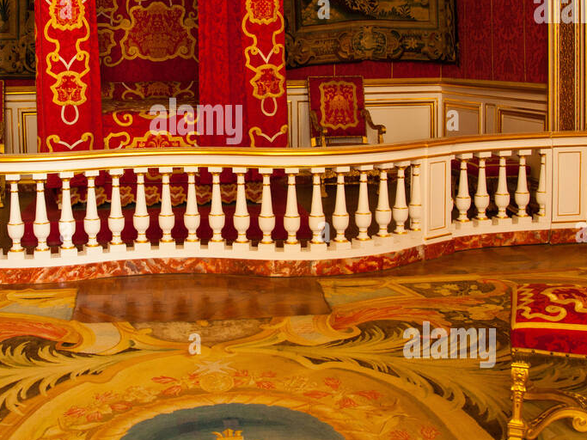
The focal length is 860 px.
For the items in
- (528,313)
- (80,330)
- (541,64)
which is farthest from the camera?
(541,64)

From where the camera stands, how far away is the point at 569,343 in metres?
2.85

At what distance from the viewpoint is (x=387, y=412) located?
3.06 meters

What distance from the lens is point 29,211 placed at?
609cm

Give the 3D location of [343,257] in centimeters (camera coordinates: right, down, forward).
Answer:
(27, 21, 490)

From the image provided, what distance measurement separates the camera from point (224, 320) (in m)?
4.05

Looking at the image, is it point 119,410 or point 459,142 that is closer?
point 119,410

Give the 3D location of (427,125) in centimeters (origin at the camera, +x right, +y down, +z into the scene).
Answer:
(122, -88, 806)

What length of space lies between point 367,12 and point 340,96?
81 centimetres

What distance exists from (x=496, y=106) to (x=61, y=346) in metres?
4.68

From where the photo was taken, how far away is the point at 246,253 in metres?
4.85

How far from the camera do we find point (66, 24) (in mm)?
5578

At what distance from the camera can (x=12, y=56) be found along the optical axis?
731 cm

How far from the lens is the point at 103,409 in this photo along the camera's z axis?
9.90 ft

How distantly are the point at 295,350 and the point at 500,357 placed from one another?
2.69 feet

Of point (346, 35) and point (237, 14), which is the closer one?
point (237, 14)

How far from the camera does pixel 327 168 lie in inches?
190

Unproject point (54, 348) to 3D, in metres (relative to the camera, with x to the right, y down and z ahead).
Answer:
(-1.02, 0.55, 3.62)

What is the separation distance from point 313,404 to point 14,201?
2195 mm

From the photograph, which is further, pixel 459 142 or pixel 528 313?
pixel 459 142

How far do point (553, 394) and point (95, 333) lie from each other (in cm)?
191

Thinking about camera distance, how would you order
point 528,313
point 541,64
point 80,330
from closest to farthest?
point 528,313
point 80,330
point 541,64

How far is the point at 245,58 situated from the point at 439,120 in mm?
2697
